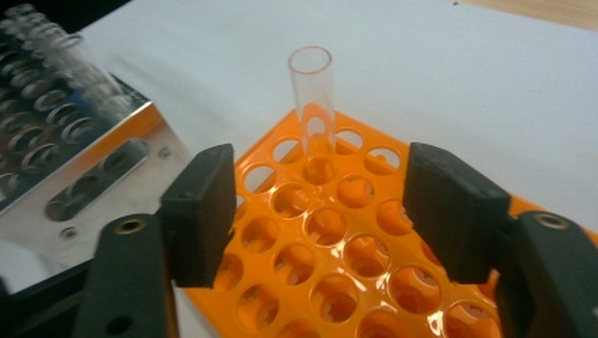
1. What is the depth value of the tube seen at (310, 59)?
1. 11 centimetres
2. 20 centimetres
3. 6 centimetres
1. 11 centimetres
2. Determine whether the tube seen at (310, 59) is narrower than 3.2 centimetres.
1. No
2. Yes
2. Yes
